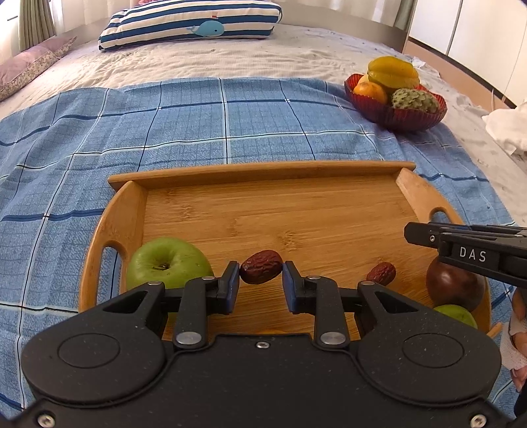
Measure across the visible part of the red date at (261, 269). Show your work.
Physical span ≈ 1.9 cm
Edges: (253, 254), (268, 280)
Span in the image = √((268 - 253)² + (280 - 254)²) = 30 px
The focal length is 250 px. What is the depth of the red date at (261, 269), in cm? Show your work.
Depth = focal length · physical span / span in the image = 250 · 1.9 / 30 = 15.8 cm
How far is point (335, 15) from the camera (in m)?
1.10
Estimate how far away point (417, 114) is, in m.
0.33
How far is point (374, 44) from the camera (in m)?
1.02
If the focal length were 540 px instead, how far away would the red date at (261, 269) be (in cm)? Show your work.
Depth = focal length · physical span / span in the image = 540 · 1.9 / 30 = 34.2 cm
